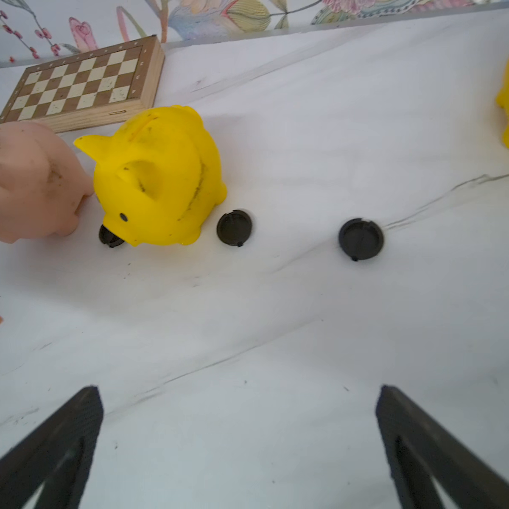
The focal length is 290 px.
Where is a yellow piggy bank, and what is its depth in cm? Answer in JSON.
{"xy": [159, 188], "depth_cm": 20.7}
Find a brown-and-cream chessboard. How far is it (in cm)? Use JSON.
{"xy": [89, 89], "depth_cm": 39.7}
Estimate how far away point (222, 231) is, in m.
0.279
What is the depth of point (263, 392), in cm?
21.8
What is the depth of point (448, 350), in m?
0.201
